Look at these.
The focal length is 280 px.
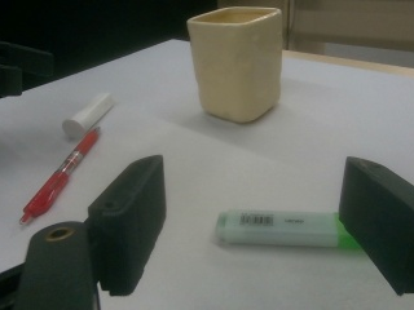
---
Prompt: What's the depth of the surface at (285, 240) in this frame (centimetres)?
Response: 18.3 cm.

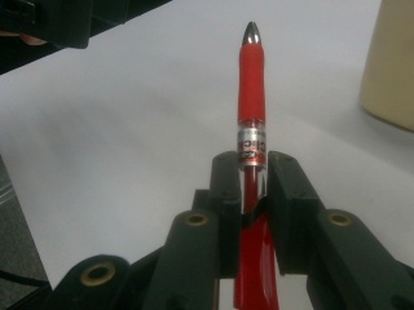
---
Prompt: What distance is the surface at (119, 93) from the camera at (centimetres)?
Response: 31.4 cm.

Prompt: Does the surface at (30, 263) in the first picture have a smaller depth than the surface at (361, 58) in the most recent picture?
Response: Yes.

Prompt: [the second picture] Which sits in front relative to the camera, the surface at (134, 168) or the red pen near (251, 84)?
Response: The red pen near (251, 84).

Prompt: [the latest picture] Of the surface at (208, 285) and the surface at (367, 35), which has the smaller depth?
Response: The surface at (208, 285).

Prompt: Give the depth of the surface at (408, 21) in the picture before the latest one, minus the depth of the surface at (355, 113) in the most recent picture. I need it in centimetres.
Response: 99.3 cm.

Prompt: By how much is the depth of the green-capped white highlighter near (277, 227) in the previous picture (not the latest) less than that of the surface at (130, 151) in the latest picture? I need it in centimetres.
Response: 6.7 cm.

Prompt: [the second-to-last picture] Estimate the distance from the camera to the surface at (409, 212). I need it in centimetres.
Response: 6.5 cm.

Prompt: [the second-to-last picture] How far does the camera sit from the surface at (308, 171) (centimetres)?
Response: 25.0 cm.

